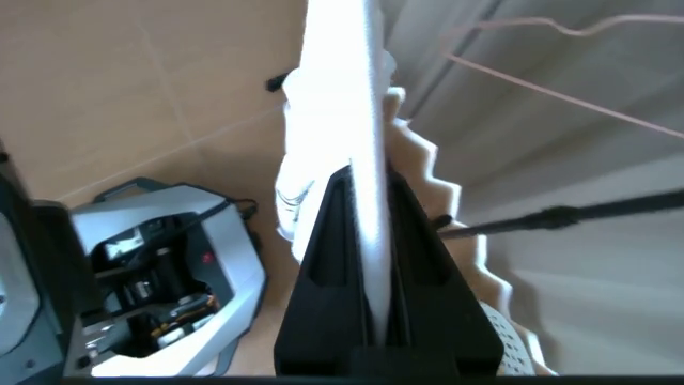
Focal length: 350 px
Find which of point (613,30) and point (21,55) lies farther from the camera.
[A] point (613,30)
[B] point (21,55)
Answer:
B
which is nearer, point (83,151) or point (115,203)
[A] point (83,151)
[B] point (115,203)
Answer:
B
How far back from the lens is point (86,114)?
[A] 403 mm
[B] 792 mm
[C] 565 mm
[D] 1110 mm
Answer:
D
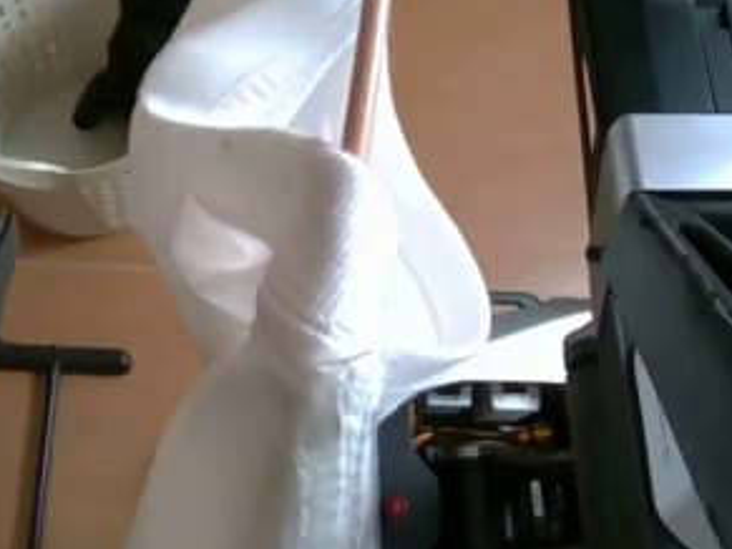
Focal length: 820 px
Find which of point (713,162) and point (426,66) lies farther from the camera.
[A] point (713,162)
[B] point (426,66)
Answer:
B
which is nearer, point (652,74) or point (38,389)
[A] point (38,389)
[B] point (652,74)
Answer:
B
How far back from the lens is point (26,527)?
[A] 2072 mm
[B] 700 mm
[C] 1204 mm
Answer:
C
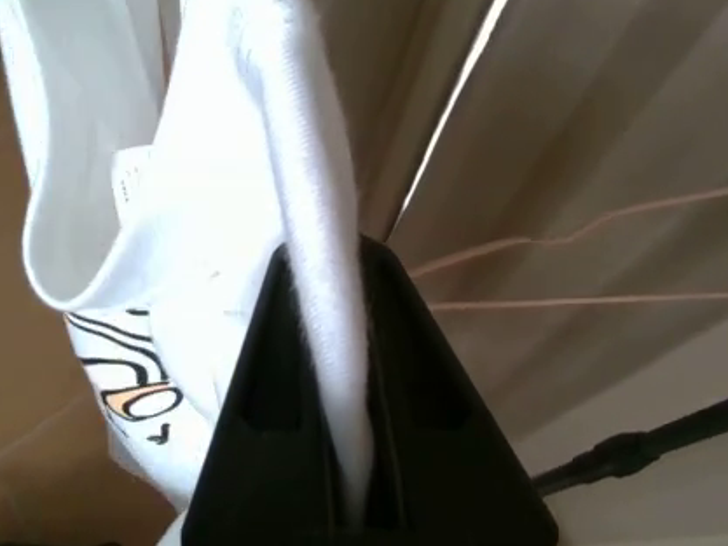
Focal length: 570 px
Find which of point (526,159) and point (496,328) lies farther from the camera.
[A] point (496,328)
[B] point (526,159)
Answer:
A
which is nearer, point (671,105) or point (44,323)
[A] point (671,105)
[B] point (44,323)
Answer:
A
How far back from the lens is point (491,286)?
[A] 432 mm
[B] 928 mm
Answer:
B
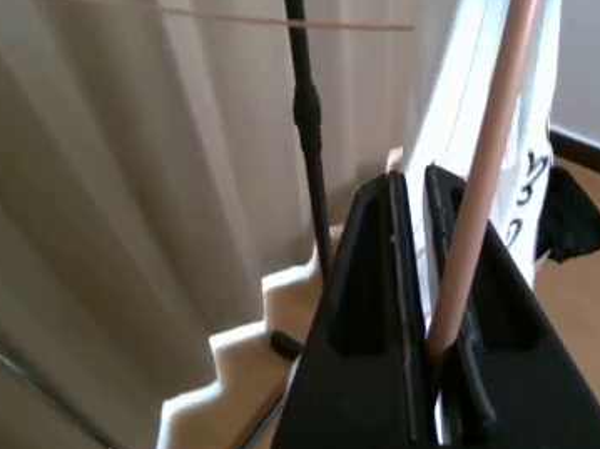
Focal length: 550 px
Find which of point (55,59) and point (213,448) lies farther from the camera.
[A] point (55,59)
[B] point (213,448)
Answer:
B
which is nearer, point (52,304) or point (223,421)
[A] point (223,421)
[B] point (52,304)
Answer:
B
How far back from the lens is point (206,5)?
[A] 418 mm
[B] 733 mm
Answer:
B
